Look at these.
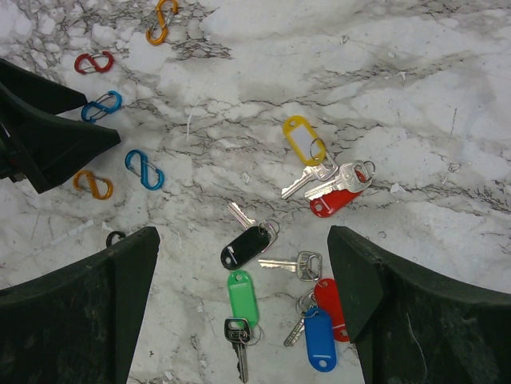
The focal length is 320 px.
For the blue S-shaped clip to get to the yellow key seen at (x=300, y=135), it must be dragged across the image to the right.
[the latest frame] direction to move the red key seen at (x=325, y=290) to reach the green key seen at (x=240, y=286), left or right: left
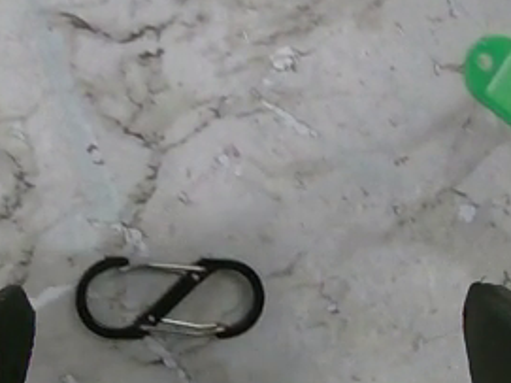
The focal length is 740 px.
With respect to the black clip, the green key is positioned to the right in the frame.
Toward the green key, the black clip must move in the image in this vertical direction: up.
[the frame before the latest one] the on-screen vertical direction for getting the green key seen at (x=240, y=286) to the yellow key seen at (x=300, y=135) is up
